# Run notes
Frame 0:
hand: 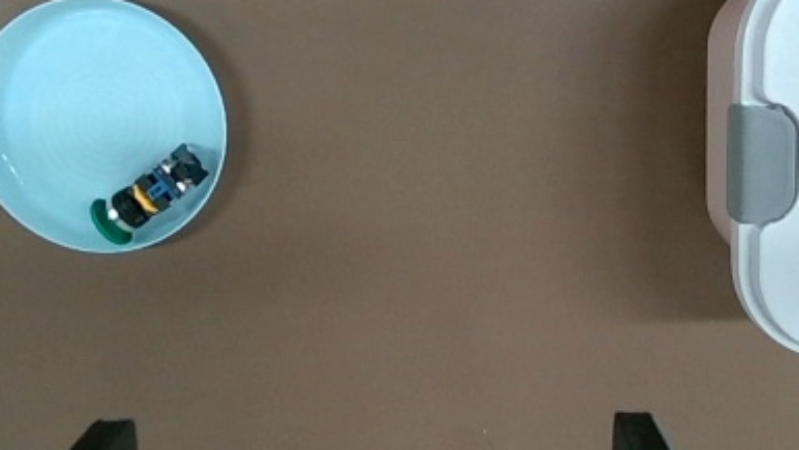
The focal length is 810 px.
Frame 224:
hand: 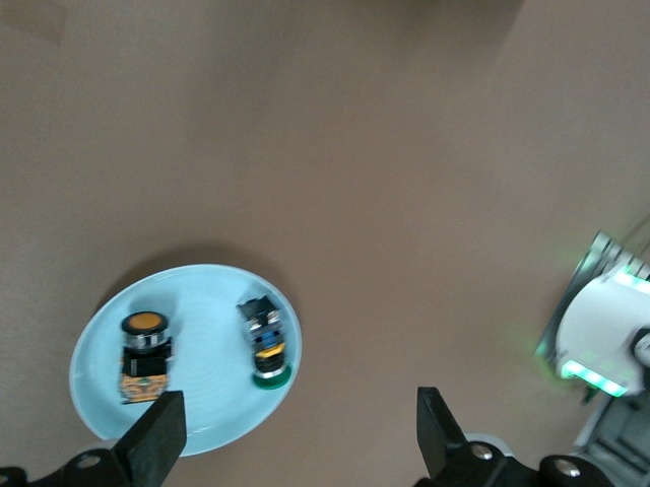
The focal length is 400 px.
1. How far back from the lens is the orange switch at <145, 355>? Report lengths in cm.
Around 30.5 cm
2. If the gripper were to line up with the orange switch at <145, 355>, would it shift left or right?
Left
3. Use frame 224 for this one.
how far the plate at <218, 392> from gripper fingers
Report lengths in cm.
Around 23.7 cm
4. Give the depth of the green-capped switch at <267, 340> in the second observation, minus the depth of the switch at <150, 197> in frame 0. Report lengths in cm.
-22.0 cm
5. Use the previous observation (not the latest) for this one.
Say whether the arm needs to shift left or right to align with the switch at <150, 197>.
Left
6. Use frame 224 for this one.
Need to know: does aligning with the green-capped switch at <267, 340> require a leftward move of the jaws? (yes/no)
Yes
